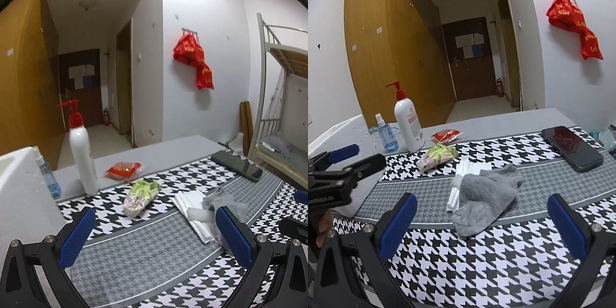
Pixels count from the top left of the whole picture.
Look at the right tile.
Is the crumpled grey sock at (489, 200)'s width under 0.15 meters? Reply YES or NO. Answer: YES
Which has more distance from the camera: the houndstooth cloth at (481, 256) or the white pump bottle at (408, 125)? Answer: The white pump bottle, by depth.
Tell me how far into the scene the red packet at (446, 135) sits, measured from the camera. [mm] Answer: About 407 millimeters.
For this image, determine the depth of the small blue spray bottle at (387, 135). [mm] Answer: Roughly 423 millimeters.
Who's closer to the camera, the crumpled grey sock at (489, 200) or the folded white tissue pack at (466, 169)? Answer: It's the crumpled grey sock.
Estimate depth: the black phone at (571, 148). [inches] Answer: Estimated at 11.6 inches.
